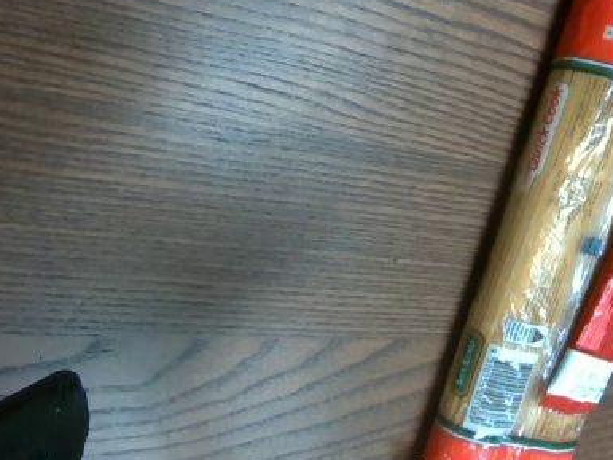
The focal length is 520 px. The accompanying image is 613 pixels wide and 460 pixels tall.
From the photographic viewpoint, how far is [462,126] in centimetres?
23.1

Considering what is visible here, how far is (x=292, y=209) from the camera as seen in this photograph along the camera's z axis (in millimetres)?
219

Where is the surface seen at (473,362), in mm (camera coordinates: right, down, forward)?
(80, 63, 242)

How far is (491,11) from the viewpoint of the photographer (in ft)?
0.728

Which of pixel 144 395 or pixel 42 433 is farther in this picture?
pixel 144 395

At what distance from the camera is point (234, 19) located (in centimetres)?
19.4

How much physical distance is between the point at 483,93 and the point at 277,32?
98 mm

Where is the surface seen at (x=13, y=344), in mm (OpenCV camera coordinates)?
(-108, 42, 202)

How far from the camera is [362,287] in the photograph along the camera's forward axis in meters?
0.238

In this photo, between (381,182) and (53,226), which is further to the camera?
(381,182)

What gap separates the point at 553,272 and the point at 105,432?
206mm

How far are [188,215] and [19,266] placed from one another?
0.062m

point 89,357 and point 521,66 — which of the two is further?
point 521,66

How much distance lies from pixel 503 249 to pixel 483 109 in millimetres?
66

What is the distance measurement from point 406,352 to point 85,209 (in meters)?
0.158

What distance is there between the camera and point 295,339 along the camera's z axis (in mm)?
235

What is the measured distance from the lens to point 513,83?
0.233 m

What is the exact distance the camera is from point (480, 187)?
0.242 m

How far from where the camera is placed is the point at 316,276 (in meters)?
0.230

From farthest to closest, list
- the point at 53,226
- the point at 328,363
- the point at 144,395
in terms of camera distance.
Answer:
the point at 328,363, the point at 144,395, the point at 53,226

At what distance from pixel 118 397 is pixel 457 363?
0.153 metres

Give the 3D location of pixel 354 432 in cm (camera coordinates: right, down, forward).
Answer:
(2.4, 10.0, 25.7)

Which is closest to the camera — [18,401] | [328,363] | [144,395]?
[18,401]
